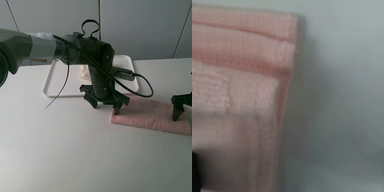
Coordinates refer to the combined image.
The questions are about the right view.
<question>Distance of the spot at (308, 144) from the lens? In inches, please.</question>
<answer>4.7 inches</answer>
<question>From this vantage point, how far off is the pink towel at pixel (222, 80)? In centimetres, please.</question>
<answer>8.9 centimetres</answer>
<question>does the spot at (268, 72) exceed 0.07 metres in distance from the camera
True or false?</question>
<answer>true</answer>
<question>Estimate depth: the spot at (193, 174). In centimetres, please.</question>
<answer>10.7 centimetres</answer>
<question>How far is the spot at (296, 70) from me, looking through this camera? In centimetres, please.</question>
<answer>10.4 centimetres</answer>
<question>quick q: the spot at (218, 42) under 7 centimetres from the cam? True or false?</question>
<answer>false</answer>
